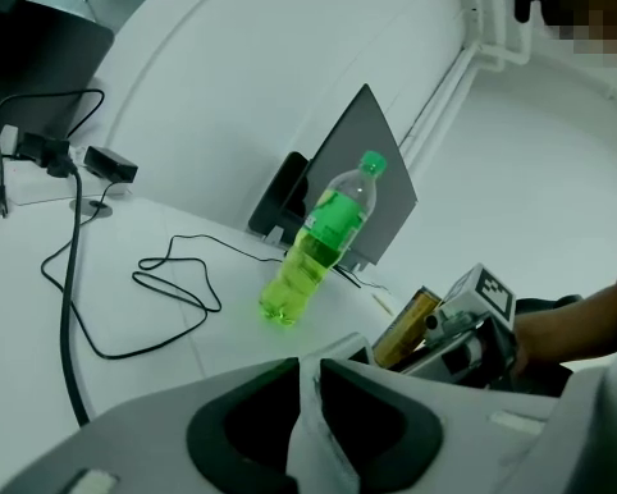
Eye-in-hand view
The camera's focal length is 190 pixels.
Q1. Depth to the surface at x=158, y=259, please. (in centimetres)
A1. In camera coordinates, the surface at x=158, y=259 has a depth of 20.3 cm.

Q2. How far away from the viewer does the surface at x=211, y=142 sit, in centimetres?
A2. In this image, the depth of the surface at x=211, y=142 is roughly 41.9 cm.

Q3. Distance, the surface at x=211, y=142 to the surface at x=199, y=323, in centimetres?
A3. Measured point to point, the surface at x=211, y=142 and the surface at x=199, y=323 are 43.3 cm apart.

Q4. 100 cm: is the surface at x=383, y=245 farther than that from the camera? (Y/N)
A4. N

